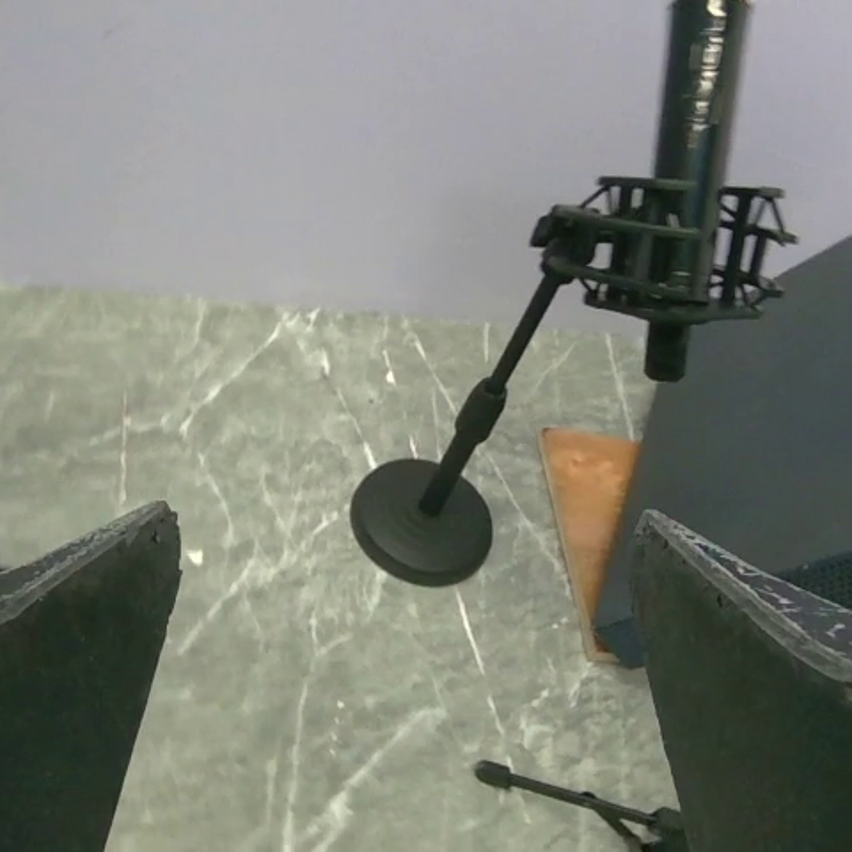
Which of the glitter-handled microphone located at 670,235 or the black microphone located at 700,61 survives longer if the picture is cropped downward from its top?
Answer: The glitter-handled microphone.
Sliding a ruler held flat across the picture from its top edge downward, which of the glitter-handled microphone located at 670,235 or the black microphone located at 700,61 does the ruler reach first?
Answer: The black microphone.
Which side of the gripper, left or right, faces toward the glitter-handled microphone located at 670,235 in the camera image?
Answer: Right.
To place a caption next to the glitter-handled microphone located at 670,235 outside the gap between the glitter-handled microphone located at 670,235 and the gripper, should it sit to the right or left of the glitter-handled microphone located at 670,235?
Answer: Right.
